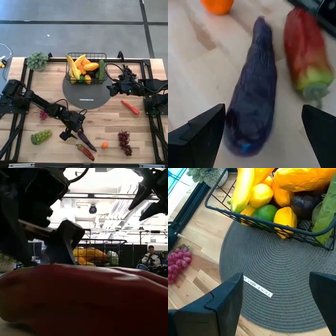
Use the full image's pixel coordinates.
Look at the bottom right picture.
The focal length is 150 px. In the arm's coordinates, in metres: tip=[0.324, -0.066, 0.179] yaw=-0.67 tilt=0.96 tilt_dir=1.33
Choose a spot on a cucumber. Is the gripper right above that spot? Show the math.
Cucumber: pixel (335, 200)
Going straight down, the gripper lands at: (327, 308)
Error right in the image ≈ 0.055 m
Error up in the image ≈ 0.145 m
Image right, in the arm's axes = (cos(yaw), sin(yaw)) = (cos(-0.67), sin(-0.67)) = (0.784, -0.621)
Image up, in the arm's axes = (-sin(yaw), cos(yaw)) = (0.621, 0.784)
Move = error right * image right + error up * image up = 0.055 * (0.784, -0.621) + 0.145 * (0.621, 0.784) = (0.133, 0.080) m
Target = tip + move = (0.324, -0.066) + (0.133, 0.080) = (0.457, 0.014) m
Length of the move = sqrt(0.133^2 + 0.080^2) = 0.155 m
Lined up (within 0.02 m)? 0.155 >= 0.02, so no
